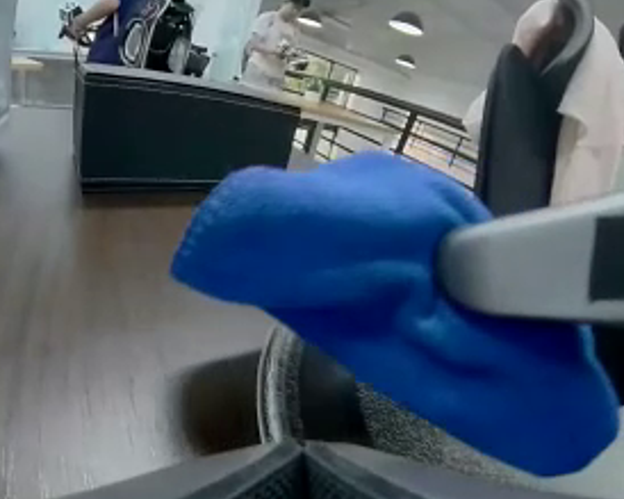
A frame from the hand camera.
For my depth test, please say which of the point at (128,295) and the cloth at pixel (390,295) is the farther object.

point at (128,295)

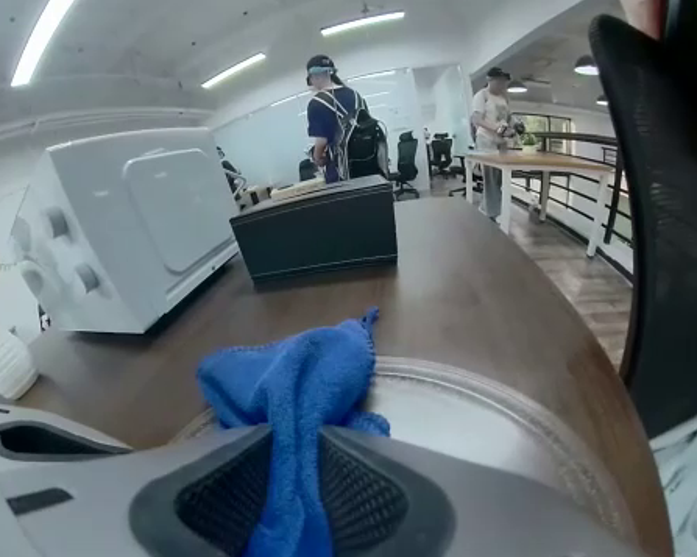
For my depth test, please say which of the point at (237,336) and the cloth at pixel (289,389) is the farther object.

point at (237,336)

